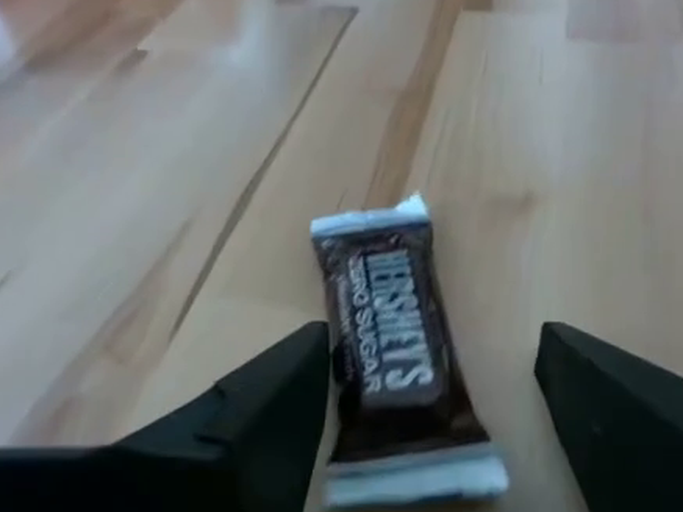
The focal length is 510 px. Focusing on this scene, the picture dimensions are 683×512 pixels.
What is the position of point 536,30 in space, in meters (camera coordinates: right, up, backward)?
(0.076, 0.088, -0.190)

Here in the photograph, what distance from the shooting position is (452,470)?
9.0cm

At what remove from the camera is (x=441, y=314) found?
0.365 ft

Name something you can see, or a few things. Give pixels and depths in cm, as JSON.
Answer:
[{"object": "table", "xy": [669, 156], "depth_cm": 13.8}, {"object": "dark brown candy bar", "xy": [400, 359], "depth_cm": 10.2}]

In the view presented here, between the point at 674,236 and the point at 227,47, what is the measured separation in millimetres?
177

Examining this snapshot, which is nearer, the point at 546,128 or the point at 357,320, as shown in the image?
the point at 357,320

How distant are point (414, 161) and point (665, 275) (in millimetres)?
75

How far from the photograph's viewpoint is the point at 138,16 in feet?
0.783

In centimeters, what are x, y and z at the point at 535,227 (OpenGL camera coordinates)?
(5.1, 0.8, -12.9)

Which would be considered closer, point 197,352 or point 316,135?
point 197,352

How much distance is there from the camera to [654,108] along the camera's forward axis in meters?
0.152

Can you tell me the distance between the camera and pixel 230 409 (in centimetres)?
6.9

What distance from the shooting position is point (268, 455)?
69 millimetres

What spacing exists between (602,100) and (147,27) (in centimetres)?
19.2

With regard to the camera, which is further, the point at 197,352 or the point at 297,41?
the point at 297,41

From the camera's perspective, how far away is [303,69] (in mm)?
193

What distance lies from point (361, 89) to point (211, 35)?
0.081m

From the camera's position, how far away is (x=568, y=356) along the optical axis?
0.089m
